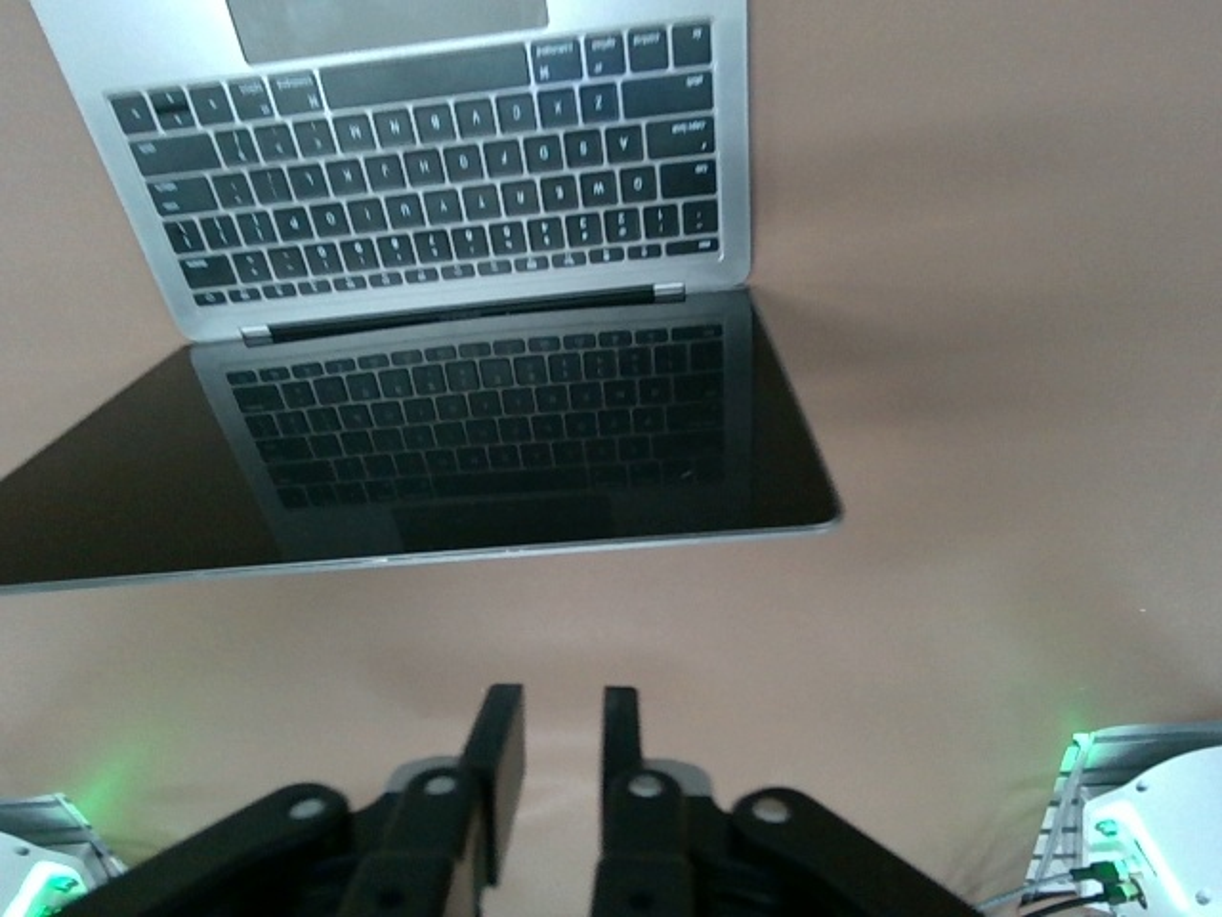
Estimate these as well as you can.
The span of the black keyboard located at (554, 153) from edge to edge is 99 mm.
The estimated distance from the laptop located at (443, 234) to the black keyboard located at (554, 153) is 67 mm.
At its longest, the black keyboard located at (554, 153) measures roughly 271 mm.
